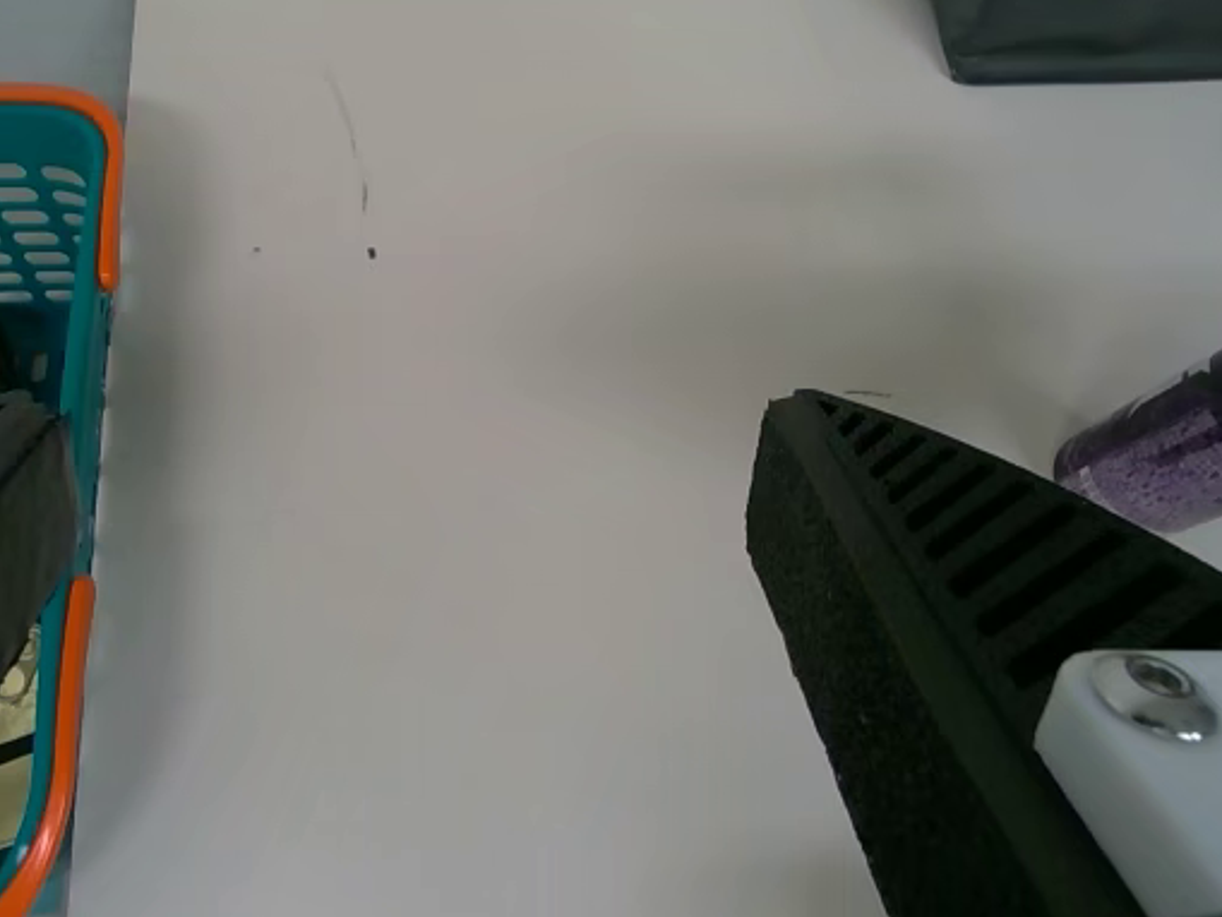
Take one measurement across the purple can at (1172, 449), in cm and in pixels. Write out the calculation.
Actual size ~ 5.6 cm
Edges: (1143, 398), (1212, 516)
Apparent size = sqrt((1212 - 1143)**2 + (516 - 398)**2) = 137 px
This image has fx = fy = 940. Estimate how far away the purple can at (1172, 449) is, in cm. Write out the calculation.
Distance = focal length * actual size / apparent size = 940 * 5.6 / 137 = 38.4 cm
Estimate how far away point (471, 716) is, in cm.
38.2
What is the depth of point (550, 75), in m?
0.545
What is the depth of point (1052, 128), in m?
0.556
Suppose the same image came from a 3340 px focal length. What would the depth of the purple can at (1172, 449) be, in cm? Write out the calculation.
Distance = focal length * actual size / apparent size = 3340 * 5.6 / 137 = 136.5 cm
